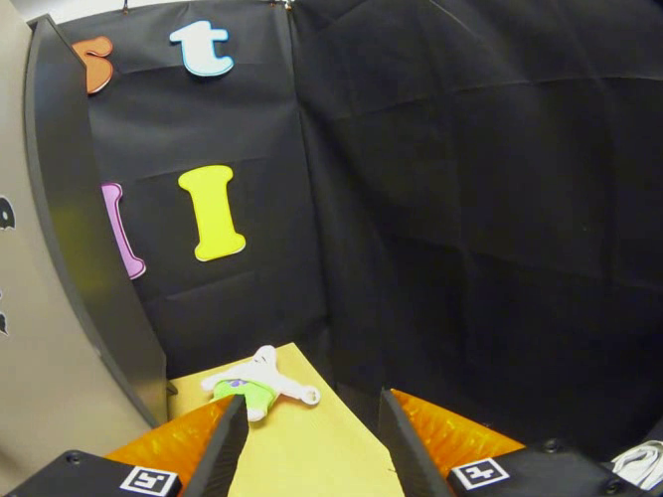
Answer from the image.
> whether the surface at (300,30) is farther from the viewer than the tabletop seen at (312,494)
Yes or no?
yes
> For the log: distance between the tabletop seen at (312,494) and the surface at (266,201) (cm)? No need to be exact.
87 cm
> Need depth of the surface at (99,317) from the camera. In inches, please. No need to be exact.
14 in
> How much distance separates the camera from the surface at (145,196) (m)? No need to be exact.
0.74 m
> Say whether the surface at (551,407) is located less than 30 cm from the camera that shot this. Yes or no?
no
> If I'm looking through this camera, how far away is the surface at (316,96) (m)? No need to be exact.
0.85 m
